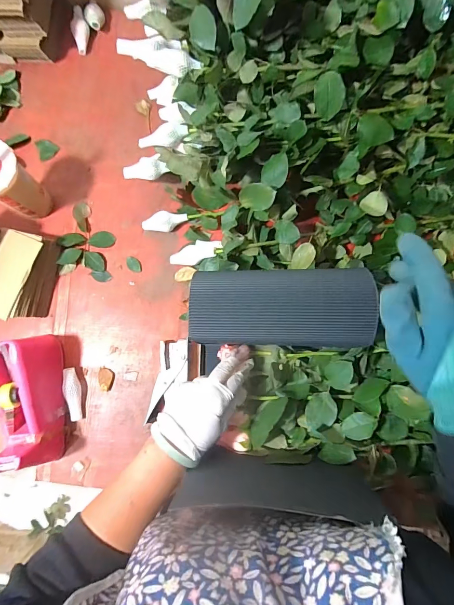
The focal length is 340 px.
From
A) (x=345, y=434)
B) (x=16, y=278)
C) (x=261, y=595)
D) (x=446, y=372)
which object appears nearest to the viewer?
(x=261, y=595)

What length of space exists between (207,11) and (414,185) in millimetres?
409

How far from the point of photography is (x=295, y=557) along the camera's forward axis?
0.272 metres

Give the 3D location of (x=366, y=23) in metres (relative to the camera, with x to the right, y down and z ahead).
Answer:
(0.192, -0.384, 0.468)

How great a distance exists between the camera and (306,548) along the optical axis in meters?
0.277

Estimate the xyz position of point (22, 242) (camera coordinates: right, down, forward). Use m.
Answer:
(-0.341, -0.100, 0.555)

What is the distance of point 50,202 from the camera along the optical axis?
2.014 ft

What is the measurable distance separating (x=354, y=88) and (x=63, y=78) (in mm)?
543

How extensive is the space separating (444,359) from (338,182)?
1.187 feet

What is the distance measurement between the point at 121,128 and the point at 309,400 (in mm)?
586

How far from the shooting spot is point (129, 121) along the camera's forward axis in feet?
2.082

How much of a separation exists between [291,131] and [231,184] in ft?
0.495

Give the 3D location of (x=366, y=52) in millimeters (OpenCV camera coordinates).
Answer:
(200, -360, 488)

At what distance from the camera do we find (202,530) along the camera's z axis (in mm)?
308

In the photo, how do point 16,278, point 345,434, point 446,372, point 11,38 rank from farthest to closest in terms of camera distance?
point 11,38, point 16,278, point 345,434, point 446,372

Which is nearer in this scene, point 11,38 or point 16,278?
point 16,278

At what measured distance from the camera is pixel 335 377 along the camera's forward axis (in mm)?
470

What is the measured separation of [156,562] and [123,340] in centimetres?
37.3

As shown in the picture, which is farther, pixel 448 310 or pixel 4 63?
pixel 4 63

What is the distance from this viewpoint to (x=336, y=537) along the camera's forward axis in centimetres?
28.4

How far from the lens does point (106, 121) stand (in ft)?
2.088

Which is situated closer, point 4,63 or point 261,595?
point 261,595

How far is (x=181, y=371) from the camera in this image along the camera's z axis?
21.97 inches
